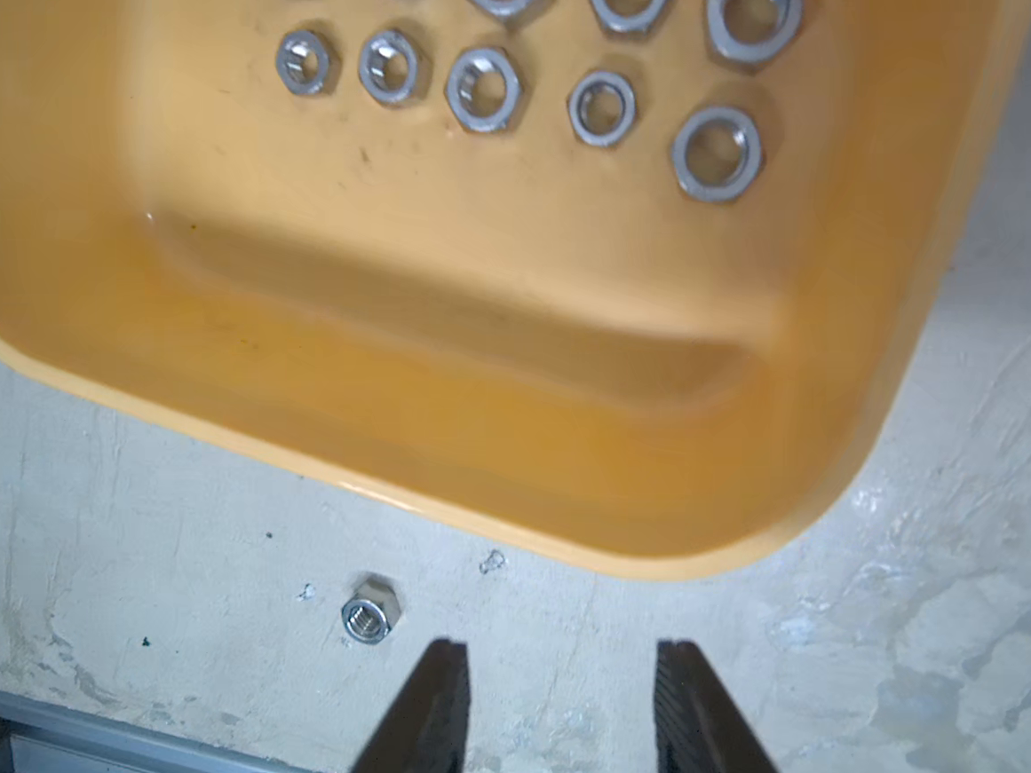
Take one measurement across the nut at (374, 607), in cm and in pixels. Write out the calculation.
True span: about 2.4 cm
Edge pixels: (353, 639), (389, 586)
Apparent span = sqrt((389 - 353)^2 + (639 - 586)^2) = 64 px
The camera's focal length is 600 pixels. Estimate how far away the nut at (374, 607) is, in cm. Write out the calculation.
Depth = focal length * true span / apparent span = 600 * 2.4 / 64 = 22.5 cm
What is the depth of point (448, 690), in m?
0.084
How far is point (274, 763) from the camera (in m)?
0.261
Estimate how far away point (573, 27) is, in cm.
17.7
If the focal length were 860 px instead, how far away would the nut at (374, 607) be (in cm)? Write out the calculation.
Depth = focal length * true span / apparent span = 860 * 2.4 / 64 = 32.2 cm
